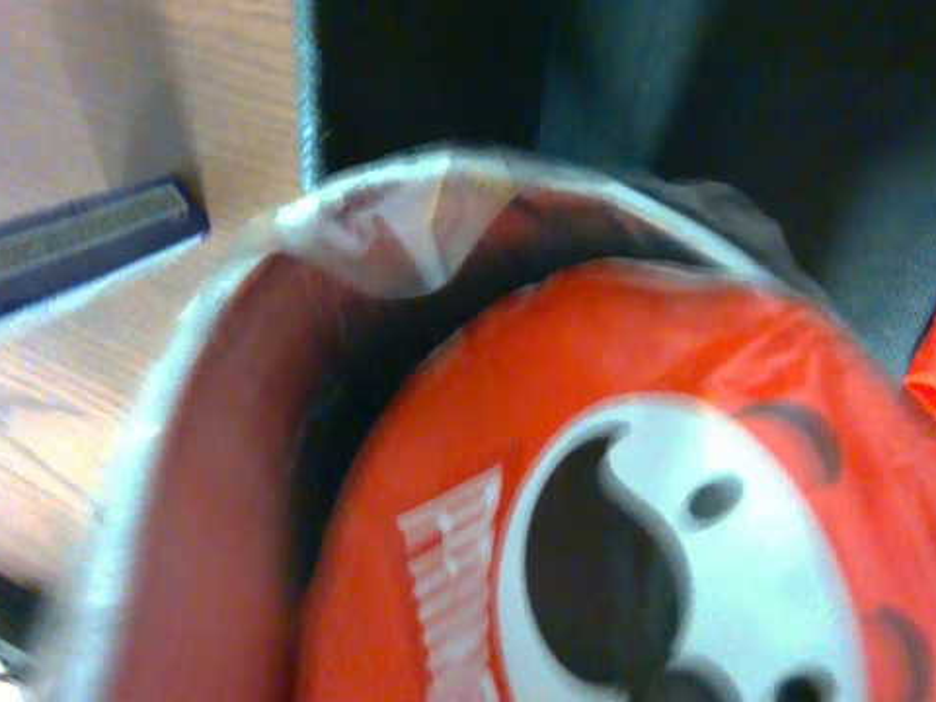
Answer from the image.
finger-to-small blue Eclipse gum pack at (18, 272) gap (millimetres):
145
